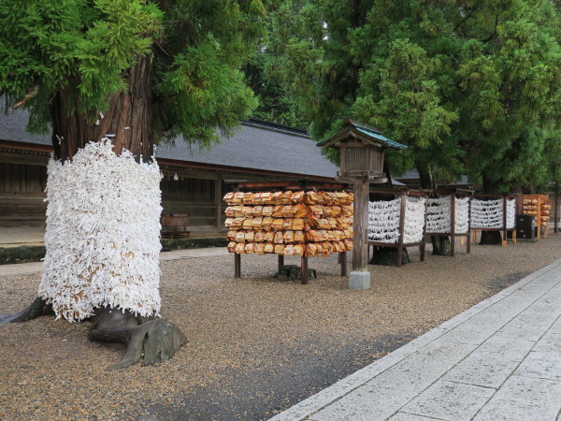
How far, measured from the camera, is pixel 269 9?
23.0ft

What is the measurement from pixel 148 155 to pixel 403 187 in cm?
843

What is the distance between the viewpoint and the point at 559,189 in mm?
32281

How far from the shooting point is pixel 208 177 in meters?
18.0

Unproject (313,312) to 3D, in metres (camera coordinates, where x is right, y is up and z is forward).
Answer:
(0.44, -1.36, 6.73)

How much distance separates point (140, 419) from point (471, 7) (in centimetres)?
1153

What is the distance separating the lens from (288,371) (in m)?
4.31

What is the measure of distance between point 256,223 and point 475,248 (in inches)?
448

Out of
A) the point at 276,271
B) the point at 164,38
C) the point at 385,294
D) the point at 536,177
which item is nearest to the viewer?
the point at 164,38

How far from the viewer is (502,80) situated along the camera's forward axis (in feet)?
33.5

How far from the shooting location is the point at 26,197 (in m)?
13.2

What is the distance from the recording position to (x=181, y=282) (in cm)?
933

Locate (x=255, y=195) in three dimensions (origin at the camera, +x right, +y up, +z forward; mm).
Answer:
(-466, 273, 9445)

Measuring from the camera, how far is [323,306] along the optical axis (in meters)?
7.12

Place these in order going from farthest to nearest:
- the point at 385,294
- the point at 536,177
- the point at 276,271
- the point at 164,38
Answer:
the point at 536,177, the point at 276,271, the point at 385,294, the point at 164,38

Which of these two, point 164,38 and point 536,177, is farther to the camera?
point 536,177

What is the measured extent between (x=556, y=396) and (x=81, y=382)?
352 centimetres

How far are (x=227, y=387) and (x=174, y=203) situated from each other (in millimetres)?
13725

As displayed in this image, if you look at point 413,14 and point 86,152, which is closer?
point 86,152

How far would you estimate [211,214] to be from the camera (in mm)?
19031

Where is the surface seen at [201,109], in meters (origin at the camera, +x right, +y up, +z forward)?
(-0.94, 1.19, 5.96)

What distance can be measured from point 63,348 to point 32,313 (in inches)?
44.8

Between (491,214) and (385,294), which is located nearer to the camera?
(385,294)
